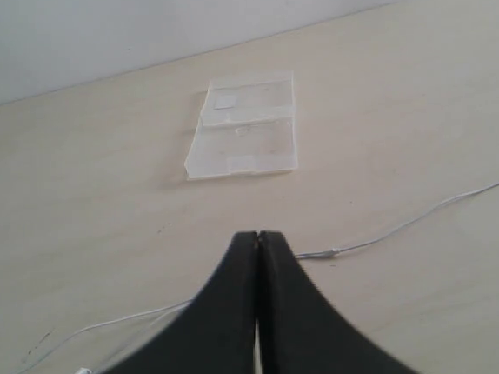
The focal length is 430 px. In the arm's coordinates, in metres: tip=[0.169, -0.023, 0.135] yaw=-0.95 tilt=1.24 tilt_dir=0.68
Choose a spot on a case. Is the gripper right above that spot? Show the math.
Case: at (243, 125)
Spot straight below the gripper: below the picture
Gap right in the picture ≈ -0.049 m
Gap up in the picture ≈ 0.319 m
Picture right, in the arm's axes = (cos(yaw), sin(yaw)) = (cos(-0.95), sin(-0.95)) = (0.582, -0.813)
Picture up, in the arm's axes = (-sin(yaw), cos(yaw)) = (0.813, 0.582)
Move = gap right × picture right + gap up × picture up = -0.049 × (0.582, -0.813) + 0.319 × (0.813, 0.582) = (0.231, 0.225) m
Target = tip + move = (0.169, -0.023) + (0.231, 0.225) = (0.400, 0.202) m
Length of the move = √(0.231² + 0.225²) = 0.322 m
Lined up (within 0.02 m)? 0.322 ≥ 0.02, so no
